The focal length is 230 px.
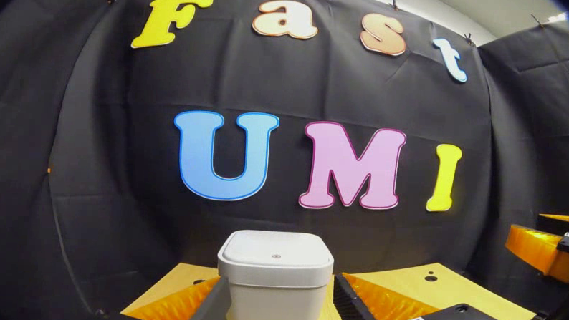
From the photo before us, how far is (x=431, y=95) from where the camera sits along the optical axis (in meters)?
0.719

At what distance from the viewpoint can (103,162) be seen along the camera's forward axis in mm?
638

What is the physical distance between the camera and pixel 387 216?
75.3 centimetres

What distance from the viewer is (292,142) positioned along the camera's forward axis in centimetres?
71.8

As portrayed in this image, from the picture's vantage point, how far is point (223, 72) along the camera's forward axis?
686 millimetres

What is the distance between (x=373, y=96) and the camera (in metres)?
0.718

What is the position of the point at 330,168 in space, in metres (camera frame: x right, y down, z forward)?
(0.146, 0.031, 0.725)

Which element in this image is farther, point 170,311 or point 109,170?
point 109,170

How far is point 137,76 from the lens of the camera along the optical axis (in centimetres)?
64.7

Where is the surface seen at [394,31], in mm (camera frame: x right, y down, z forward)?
(451, -610, 724)

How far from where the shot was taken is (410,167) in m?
0.737

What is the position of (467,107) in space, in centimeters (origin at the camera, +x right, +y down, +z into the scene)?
(78.0, -26.7, 72.5)

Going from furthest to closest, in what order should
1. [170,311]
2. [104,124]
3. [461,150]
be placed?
[461,150] → [104,124] → [170,311]

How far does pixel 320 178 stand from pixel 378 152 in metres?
0.221

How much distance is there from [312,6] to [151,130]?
78.3 centimetres

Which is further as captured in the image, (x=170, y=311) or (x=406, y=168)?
(x=406, y=168)

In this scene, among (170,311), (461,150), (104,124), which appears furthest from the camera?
(461,150)

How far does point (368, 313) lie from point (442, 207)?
921mm

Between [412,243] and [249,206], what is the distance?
67.4 cm

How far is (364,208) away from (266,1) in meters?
0.953

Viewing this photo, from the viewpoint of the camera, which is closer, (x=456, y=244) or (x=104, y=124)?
(x=104, y=124)

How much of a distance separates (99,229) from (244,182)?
0.609m

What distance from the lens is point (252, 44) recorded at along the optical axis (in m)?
0.690
